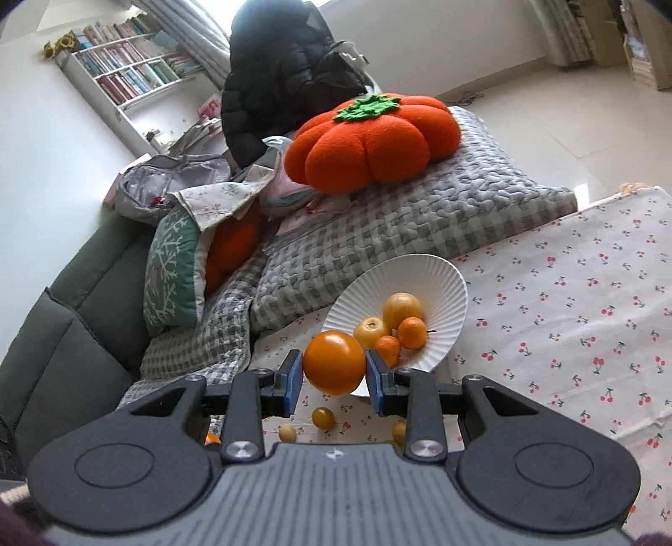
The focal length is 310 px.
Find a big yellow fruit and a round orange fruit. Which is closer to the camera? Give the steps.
Big yellow fruit: pixel (402, 305), depth ≈ 37.7 cm
Round orange fruit: pixel (334, 363), depth ≈ 13.3 cm
Compare the depths: 13.3 < 37.7
Closer to the camera: round orange fruit
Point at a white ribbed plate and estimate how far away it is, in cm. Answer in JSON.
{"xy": [432, 279], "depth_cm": 39.4}
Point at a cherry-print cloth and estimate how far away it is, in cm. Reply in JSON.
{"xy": [568, 323], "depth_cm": 26.9}
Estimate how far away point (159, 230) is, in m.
0.761
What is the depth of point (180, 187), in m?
1.023
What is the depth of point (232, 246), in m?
0.726
